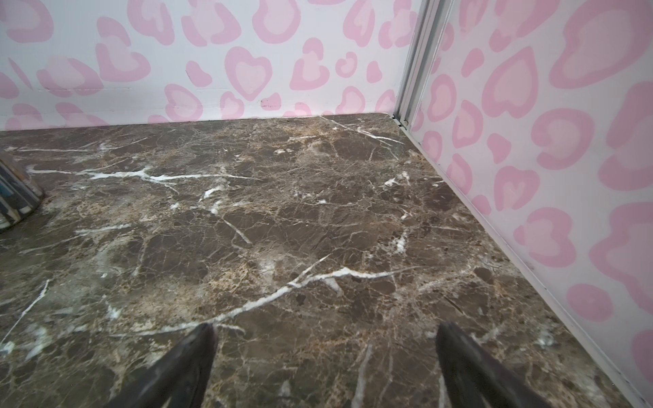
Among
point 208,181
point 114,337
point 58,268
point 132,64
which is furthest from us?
point 132,64

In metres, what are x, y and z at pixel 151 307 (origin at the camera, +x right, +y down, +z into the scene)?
(-0.135, 0.075, 0.177)

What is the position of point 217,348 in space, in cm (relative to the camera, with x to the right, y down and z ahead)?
(-7.6, 9.5, 16.2)

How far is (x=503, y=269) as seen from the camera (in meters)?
0.219

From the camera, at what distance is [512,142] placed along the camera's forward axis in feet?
0.951

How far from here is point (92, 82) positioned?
1.116ft

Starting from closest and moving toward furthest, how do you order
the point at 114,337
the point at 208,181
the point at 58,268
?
the point at 114,337
the point at 58,268
the point at 208,181

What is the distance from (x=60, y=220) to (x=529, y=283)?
45.6cm

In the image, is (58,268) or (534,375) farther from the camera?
(58,268)

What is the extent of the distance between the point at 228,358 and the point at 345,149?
27.3cm

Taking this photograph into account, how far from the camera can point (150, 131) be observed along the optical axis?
34.2 cm

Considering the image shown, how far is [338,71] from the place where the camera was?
1.327 ft

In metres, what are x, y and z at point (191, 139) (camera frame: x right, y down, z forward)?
(-0.195, -0.091, 0.335)

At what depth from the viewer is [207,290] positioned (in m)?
0.188

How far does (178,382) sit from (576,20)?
1.289 ft

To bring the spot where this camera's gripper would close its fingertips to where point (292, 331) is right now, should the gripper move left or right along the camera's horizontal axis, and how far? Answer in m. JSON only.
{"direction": "left", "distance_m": 0.023}

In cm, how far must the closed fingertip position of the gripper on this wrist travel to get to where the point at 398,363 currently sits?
10.2

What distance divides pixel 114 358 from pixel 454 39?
0.522 meters

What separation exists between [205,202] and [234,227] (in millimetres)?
53

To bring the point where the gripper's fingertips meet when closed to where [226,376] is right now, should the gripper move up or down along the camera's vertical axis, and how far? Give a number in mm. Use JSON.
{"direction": "down", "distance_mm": 56}

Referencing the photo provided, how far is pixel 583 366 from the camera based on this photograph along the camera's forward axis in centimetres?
16.8

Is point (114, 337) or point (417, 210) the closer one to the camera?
point (114, 337)

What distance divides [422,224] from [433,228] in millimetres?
11

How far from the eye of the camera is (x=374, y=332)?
175 millimetres

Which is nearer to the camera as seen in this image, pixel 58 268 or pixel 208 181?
pixel 58 268

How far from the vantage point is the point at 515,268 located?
221mm

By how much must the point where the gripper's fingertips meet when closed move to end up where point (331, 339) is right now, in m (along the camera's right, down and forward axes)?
(0.006, 0.043, 0.076)
